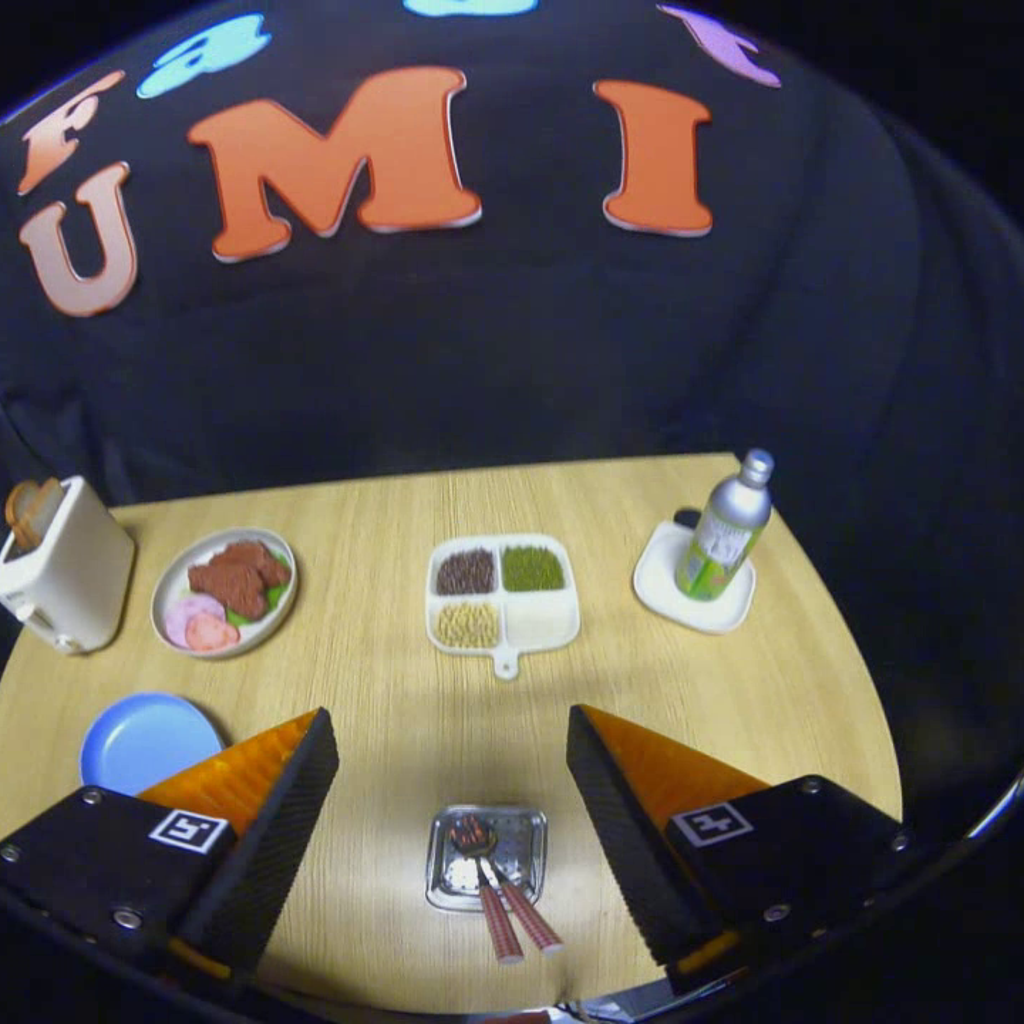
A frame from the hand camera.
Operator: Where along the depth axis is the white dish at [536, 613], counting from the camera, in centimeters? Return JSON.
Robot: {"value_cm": 45.4}
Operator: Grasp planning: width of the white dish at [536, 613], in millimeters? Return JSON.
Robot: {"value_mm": 156}
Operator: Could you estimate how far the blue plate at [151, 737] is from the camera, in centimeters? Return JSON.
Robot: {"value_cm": 37.3}
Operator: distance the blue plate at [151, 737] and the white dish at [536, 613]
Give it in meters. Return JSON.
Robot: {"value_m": 0.442}
